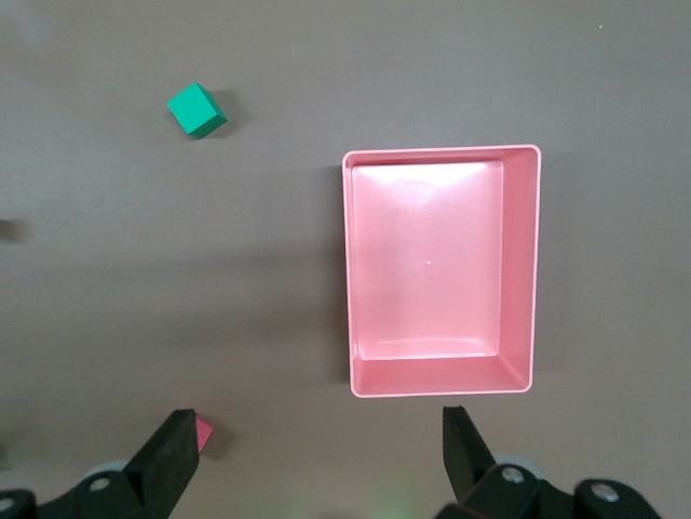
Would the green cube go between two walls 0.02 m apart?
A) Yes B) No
B
